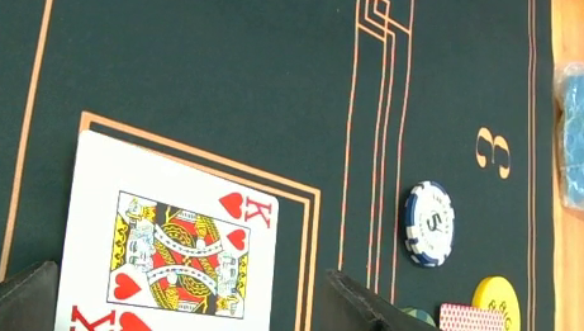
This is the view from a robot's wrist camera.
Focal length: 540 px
The point at column 189, row 65 closer than 9 centimetres to the lens? True or false? false
Which is the closer of the two, the point at column 74, row 239 or the point at column 483, row 247? the point at column 74, row 239
Quick one: depth of the point at column 583, row 109? In cm, please. No need to be exact. Spell it out. forty-two centimetres
please estimate depth for the point at column 19, row 209
In cm, please. No need to be exact. Spell it out. fourteen centimetres
What distance separates the point at column 583, row 109 from the point at column 483, row 247? In cm, please. No need to be exact. Spell it out. sixteen centimetres
Say the depth of the point at column 290, row 208. In cm, please. No need to be exact. Spell it out. twenty-two centimetres
How much distance separates the camera from the point at column 36, row 288? In cm, please. No need to be exact. Spell it out. twelve centimetres
Roughly how far is the point at column 74, row 239 from the point at column 189, row 65 in the actual scene? In cm, please. No need to be exact. Spell it out. seven centimetres
